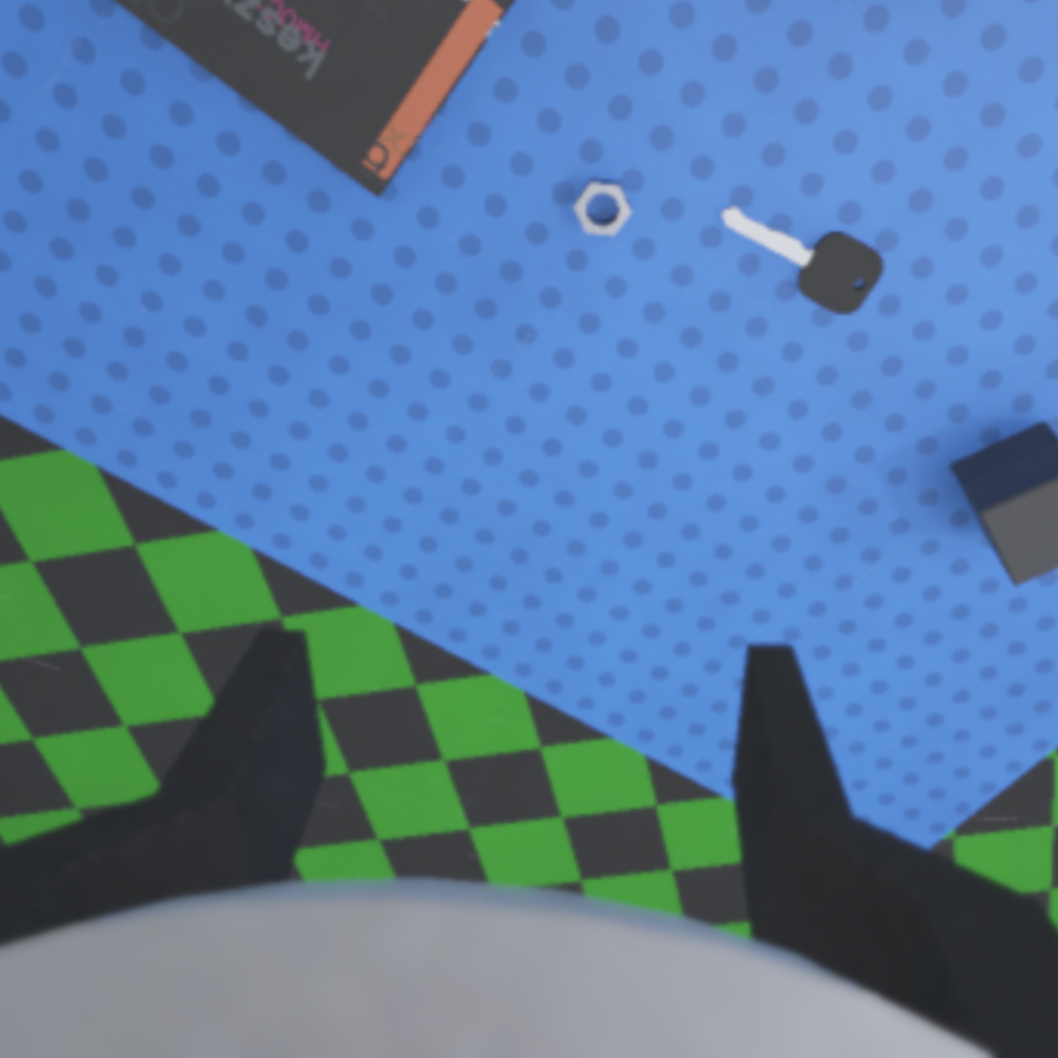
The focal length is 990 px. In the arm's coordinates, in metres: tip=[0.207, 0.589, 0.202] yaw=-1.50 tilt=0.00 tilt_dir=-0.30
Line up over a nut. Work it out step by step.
Nut: at (603, 223)
Spot straight below the gripper: (591, 191)
Error right in the image ≈ 0.004 m
Error up in the image ≈ -0.009 m
Image right, in the arm's axes = (cos(yaw), sin(yaw)) = (cos(-1.50), sin(-1.50)) = (0.071, -0.997)
Image up, in the arm's axes = (-sin(yaw), cos(yaw)) = (0.997, 0.071)
Move = error right × image right + error up × image up = 0.004 × (0.071, -0.997) + (-0.009) × (0.997, 0.071) = (-0.009, -0.005) m
Goal = tip + move = (0.207, 0.589) + (-0.009, -0.005) = (0.198, 0.584) m
Distance to move = √((-0.009)² + (-0.005)²) = 0.010 m
Lined up already (within 0.02 m)? 0.010 < 0.02, so yes
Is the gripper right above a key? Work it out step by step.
Key: at (822, 263)
Spot straight below the gripper: (591, 191)
Error right in the image ≈ 0.079 m
Error up in the image ≈ -0.022 m
Image right, in the arm's axes = (cos(yaw), sin(yaw)) = (cos(-1.50), sin(-1.50)) = (0.071, -0.997)
Image up, in the arm's axes = (-sin(yaw), cos(yaw)) = (0.997, 0.071)
Move = error right × image right + error up × image up = 0.079 × (0.071, -0.997) + (-0.022) × (0.997, 0.071) = (-0.016, -0.080) m
Goal = tip + move = (0.207, 0.589) + (-0.016, -0.080) = (0.191, 0.509) m
Distance to move = √((-0.016)² + (-0.080)²) = 0.082 m
Lined up (within 0.02 m)? 0.082 ≥ 0.02, so no
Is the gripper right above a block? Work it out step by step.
Block: at (1031, 504)
Spot straight below the gripper: (591, 191)
Error right in the image ≈ 0.154 m
Error up in the image ≈ -0.094 m
Image right, in the arm's axes = (cos(yaw), sin(yaw)) = (cos(-1.50), sin(-1.50)) = (0.071, -0.997)
Image up, in the arm's axes = (-sin(yaw), cos(yaw)) = (0.997, 0.071)
Move = error right × image right + error up × image up = 0.154 × (0.071, -0.997) + (-0.094) × (0.997, 0.071) = (-0.083, -0.160) m
Goal = tip + move = (0.207, 0.589) + (-0.083, -0.160) = (0.124, 0.429) m
Distance to move = √((-0.083)² + (-0.160)²) = 0.180 m
Lined up (within 0.02 m)? 0.180 ≥ 0.02, so no
